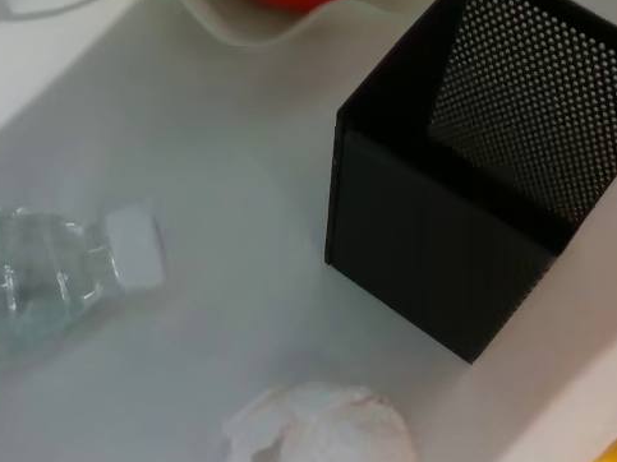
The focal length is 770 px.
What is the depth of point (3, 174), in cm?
34.6
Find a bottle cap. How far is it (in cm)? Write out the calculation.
Pixel: (132, 231)
Endpoints: (126, 208), (145, 289)
Apparent span = sqrt((145 - 126)**2 + (289 - 208)**2) = 83 px
True span ~ 3.1 cm
Distance from the camera = focal length * true span / apparent span = 770 * 3.1 / 83 = 28.8 cm
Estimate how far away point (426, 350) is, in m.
0.301
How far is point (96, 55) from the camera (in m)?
0.366
